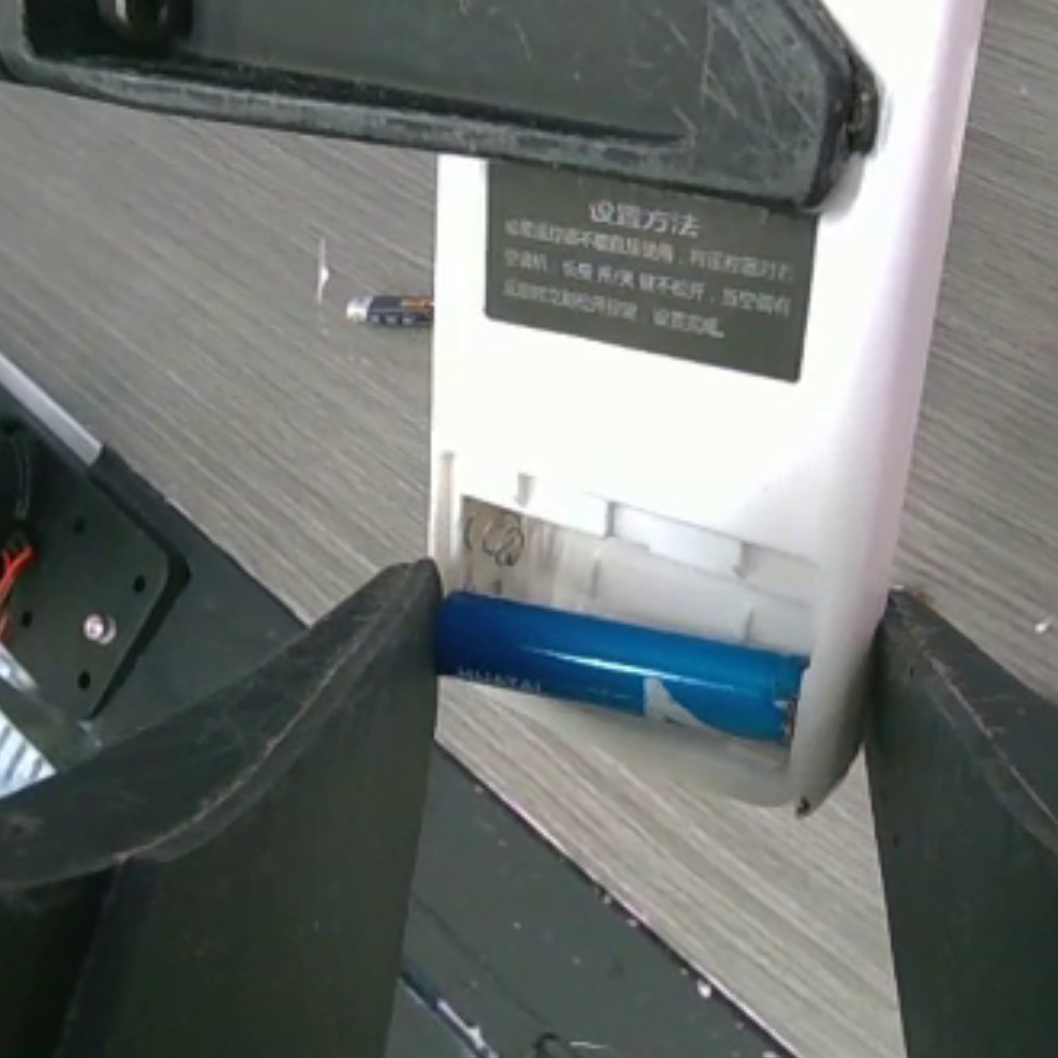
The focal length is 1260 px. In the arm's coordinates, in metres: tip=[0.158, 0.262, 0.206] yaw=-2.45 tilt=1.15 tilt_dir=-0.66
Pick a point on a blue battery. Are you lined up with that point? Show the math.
Blue battery: pixel (622, 667)
Going straight down, the gripper lands at: (650, 607)
Offset right in the picture ≈ 0.004 m
Offset up in the picture ≈ -0.008 m
Picture right, in the arm's axes = (cos(yaw), sin(yaw)) = (cos(-2.45), sin(-2.45)) = (-0.770, -0.638)
Picture up, in the arm's axes = (-sin(yaw), cos(yaw)) = (0.638, -0.770)
Move = offset right × picture right + offset up × picture up = 0.004 × (-0.770, -0.638) + (-0.008) × (0.638, -0.770) = (-0.008, 0.004) m
New position = tip + move = (0.158, 0.262) + (-0.008, 0.004) = (0.150, 0.266) m
Length of the move = √((-0.008)² + 0.004²) = 0.009 m
Lined up (within 0.02 m)? 0.009 < 0.02, so yes
